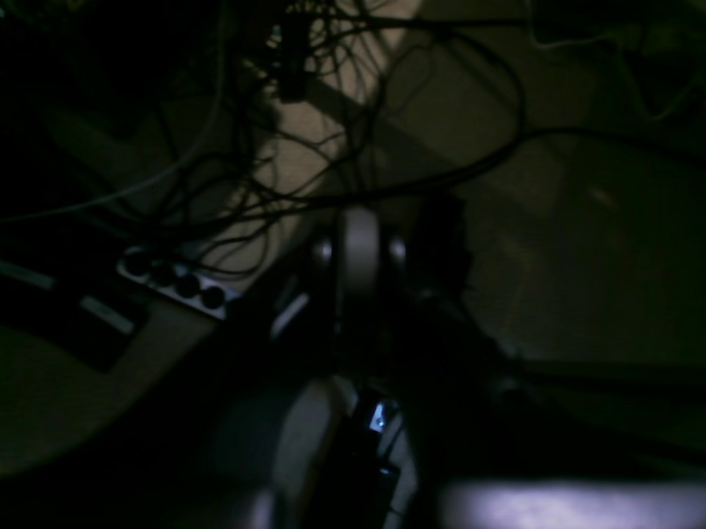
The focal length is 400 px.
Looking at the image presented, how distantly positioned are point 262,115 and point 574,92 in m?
0.620

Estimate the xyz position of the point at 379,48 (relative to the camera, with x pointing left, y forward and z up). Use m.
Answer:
(-0.048, 0.733, 0.394)

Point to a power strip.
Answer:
(176, 283)

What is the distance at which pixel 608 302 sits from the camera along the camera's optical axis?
0.712m

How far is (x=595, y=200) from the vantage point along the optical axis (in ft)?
2.474

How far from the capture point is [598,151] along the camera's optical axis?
782 millimetres

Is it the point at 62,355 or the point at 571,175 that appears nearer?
the point at 62,355

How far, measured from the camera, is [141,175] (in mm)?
598

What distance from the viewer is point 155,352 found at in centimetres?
55.6

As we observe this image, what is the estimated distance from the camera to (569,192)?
0.747 m

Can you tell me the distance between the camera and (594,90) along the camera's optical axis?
0.818 metres

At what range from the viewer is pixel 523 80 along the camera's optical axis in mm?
788

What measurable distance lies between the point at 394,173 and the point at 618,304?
0.463m

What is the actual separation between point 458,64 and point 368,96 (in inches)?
7.91

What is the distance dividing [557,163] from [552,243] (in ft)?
0.526

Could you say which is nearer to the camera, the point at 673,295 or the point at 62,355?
the point at 62,355

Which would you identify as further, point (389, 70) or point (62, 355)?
point (389, 70)

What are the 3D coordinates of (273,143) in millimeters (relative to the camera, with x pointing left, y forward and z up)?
(131, 653, 198)
